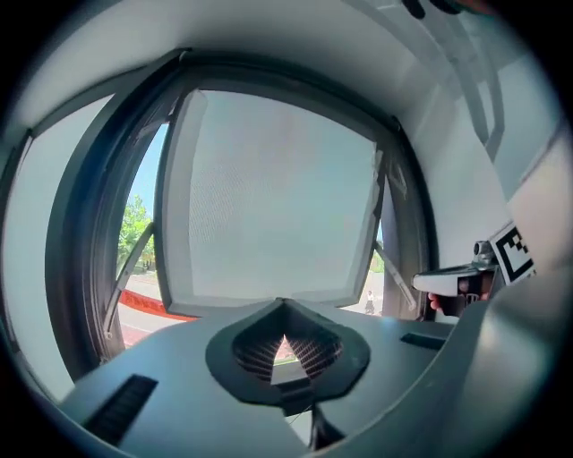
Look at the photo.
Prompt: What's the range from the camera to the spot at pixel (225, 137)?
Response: 13.8 in

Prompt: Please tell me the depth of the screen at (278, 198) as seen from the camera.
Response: 16.8 in

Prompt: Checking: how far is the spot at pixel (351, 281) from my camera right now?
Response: 22.5 in

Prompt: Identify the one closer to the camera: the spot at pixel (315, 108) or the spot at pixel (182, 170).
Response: the spot at pixel (182, 170)

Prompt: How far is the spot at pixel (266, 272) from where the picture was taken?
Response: 17.7 in

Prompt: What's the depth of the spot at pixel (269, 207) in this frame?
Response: 16.6 in

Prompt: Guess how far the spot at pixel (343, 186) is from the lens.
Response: 19.3 in

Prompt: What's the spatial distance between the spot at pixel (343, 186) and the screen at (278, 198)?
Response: 10.2 in

